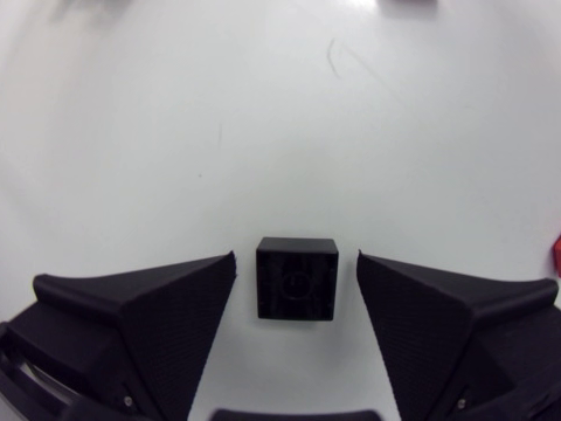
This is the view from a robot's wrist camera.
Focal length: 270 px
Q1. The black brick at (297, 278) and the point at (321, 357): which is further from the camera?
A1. The point at (321, 357)

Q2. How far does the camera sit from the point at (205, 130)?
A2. 11.7 cm

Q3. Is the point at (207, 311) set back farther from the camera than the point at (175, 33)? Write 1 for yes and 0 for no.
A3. 0

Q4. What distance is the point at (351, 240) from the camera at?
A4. 12.0 cm

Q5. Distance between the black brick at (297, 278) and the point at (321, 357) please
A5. 6.7 cm

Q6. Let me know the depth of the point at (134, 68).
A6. 11.4 cm

